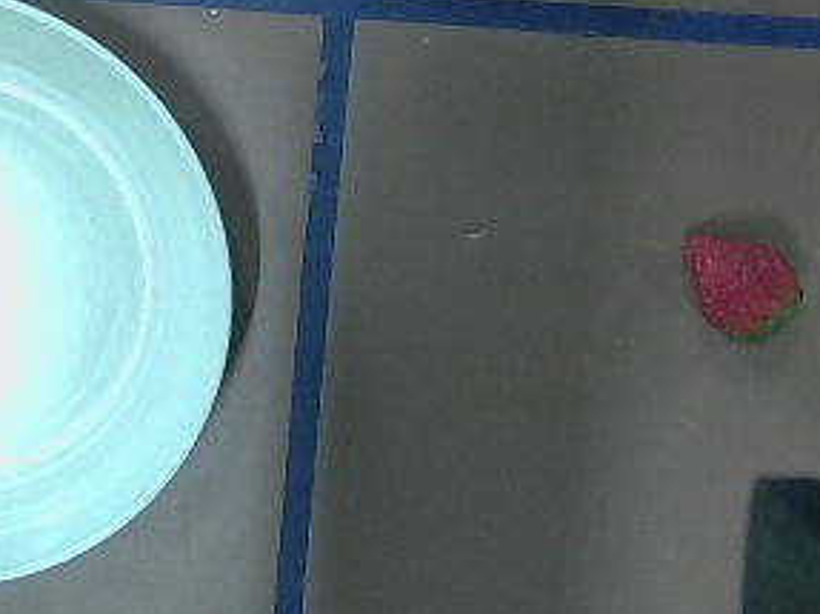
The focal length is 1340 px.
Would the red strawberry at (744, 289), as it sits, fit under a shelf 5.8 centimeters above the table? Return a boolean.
true
